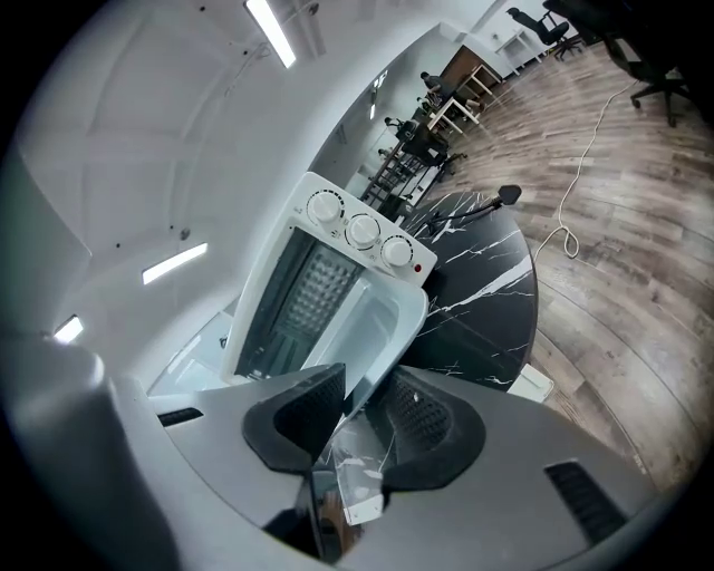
Distance of pixel (427,380) from the lens?
A: 8 millimetres
B: 78 millimetres
C: 17 millimetres
D: 36 millimetres
-> B: 78 millimetres
how much behind pixel (267,248) is pixel (491,161)
A: 592 millimetres
B: 2394 millimetres
C: 1191 millimetres
-> C: 1191 millimetres
Compute the depth of pixel (295,152) in camera coordinates.
A: 7300 millimetres
B: 4262 millimetres
C: 2488 millimetres
D: 12504 millimetres
-> C: 2488 millimetres
Pixel (262,383) — depth?
A: 70 millimetres
B: 104 millimetres
-> A: 70 millimetres
Pixel (454,390) is how far from the camera?
A: 112 millimetres
B: 66 millimetres
C: 39 millimetres
-> B: 66 millimetres
What distance separates pixel (314,136) from the camera?
A: 4490 millimetres
B: 2420 millimetres
-> B: 2420 millimetres
